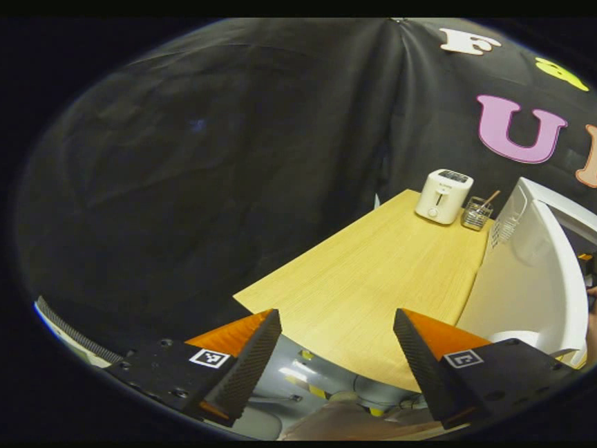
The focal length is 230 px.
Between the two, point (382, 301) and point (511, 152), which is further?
point (511, 152)

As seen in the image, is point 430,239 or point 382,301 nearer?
point 382,301

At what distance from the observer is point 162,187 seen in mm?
370

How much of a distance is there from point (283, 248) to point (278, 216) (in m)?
0.128

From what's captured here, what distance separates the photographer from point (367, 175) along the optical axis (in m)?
0.806

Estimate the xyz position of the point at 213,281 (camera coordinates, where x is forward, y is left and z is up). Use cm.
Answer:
(54.1, 23.3, -16.8)

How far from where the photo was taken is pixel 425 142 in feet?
2.159

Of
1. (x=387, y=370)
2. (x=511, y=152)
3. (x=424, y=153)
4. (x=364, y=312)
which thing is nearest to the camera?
(x=387, y=370)

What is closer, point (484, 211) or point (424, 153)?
point (484, 211)

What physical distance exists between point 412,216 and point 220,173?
1.776 ft

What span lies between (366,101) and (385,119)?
0.136m

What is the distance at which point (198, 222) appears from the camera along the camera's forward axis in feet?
1.496

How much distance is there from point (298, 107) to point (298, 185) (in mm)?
235

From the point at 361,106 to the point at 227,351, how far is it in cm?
73.9

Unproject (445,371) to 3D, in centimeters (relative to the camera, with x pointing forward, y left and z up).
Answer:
(5.3, -5.4, -6.6)

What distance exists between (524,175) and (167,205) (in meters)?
0.999

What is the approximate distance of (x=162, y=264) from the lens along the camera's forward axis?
427 millimetres

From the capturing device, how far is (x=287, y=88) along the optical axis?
0.427 metres

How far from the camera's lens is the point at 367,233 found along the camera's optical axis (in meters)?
0.523

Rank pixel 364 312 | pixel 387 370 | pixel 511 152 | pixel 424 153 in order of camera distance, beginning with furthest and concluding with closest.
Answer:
1. pixel 424 153
2. pixel 511 152
3. pixel 364 312
4. pixel 387 370

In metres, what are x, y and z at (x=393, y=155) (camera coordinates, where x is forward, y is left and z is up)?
(0.755, -0.354, 0.307)

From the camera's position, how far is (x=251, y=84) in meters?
0.374

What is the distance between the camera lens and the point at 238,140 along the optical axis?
0.429m
